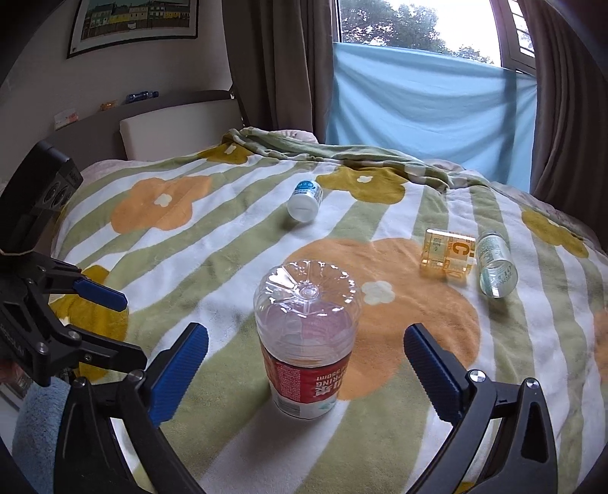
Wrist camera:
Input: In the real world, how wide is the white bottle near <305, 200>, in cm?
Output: 6.0 cm
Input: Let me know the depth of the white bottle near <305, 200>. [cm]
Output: 44.0 cm
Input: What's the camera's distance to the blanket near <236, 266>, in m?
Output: 0.355 m
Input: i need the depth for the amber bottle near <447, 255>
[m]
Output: 0.291 m
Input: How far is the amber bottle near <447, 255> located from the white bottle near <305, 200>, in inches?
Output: 10.9 in
